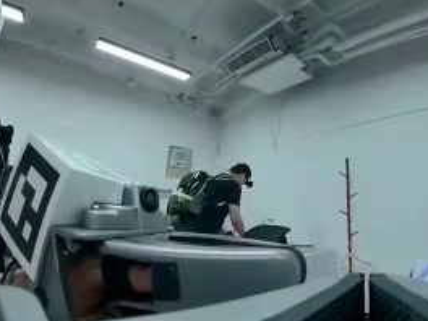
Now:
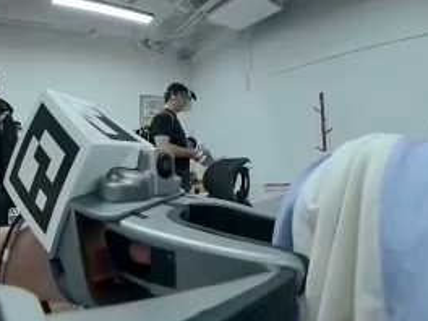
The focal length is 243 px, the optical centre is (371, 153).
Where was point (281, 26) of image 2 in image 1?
[310, 93]
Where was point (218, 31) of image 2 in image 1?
[249, 93]
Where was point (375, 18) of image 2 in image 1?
[399, 89]
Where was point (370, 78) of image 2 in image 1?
[395, 146]
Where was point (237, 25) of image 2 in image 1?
[269, 89]
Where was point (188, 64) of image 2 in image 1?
[219, 120]
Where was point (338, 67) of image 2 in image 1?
[363, 134]
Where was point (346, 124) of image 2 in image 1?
[370, 189]
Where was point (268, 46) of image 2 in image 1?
[297, 111]
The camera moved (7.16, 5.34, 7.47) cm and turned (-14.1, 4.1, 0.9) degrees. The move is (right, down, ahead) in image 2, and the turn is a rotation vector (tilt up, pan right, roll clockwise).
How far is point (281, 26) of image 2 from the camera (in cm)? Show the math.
Match in image 1: (310, 93)
Lens distortion: too large to triangulate
Estimated depth ≈ 275.9 cm
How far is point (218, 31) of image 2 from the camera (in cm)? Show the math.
Match in image 1: (249, 93)
Lens distortion: too large to triangulate
Estimated depth ≈ 321.1 cm
